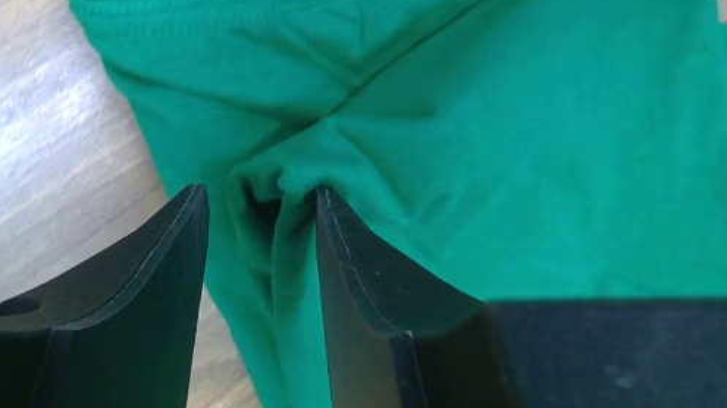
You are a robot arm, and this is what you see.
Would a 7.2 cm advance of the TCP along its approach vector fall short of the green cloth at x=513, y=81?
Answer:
no
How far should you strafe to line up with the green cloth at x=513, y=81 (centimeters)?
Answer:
About 8.3 cm right, I think.
